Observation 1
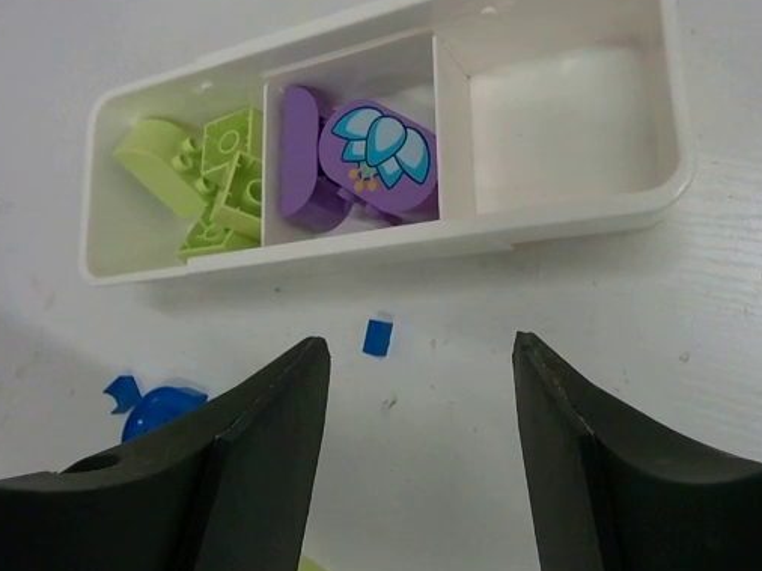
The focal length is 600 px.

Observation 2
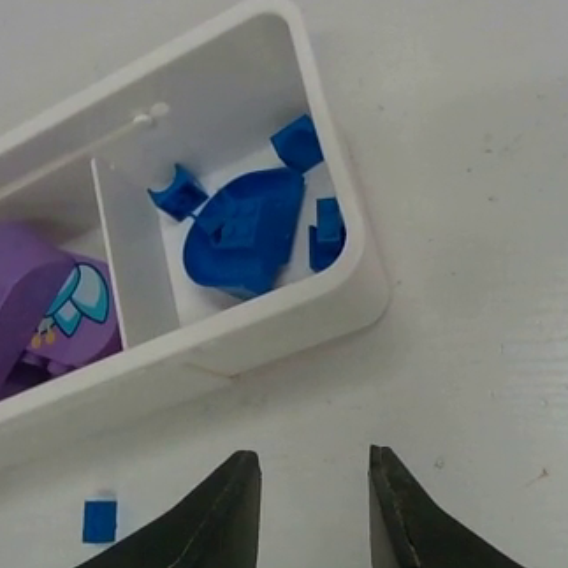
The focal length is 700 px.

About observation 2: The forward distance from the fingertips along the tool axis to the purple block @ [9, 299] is 0.086 m.
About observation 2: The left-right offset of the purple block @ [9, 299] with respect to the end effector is 0.103 m to the left.
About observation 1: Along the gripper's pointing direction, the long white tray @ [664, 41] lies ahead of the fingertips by 0.089 m.
